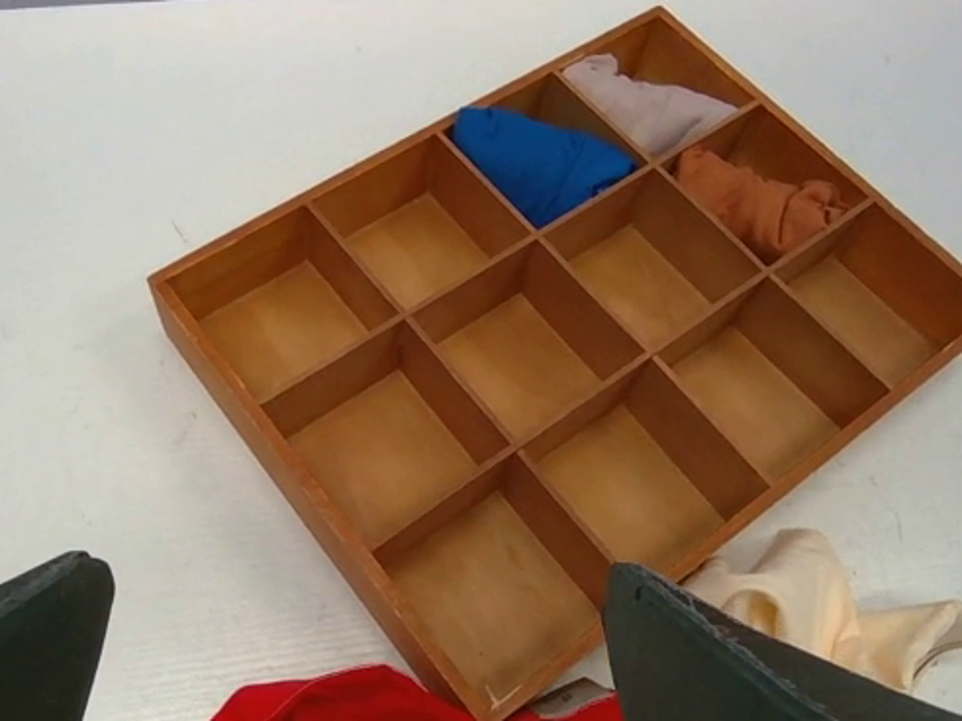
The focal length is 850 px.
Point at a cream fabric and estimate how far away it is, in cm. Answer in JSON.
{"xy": [665, 116], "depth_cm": 47.0}
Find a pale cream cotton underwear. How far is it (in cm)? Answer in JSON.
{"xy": [786, 598], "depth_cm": 33.7}
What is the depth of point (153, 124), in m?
0.509
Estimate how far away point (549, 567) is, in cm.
40.4
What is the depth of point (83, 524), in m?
0.408
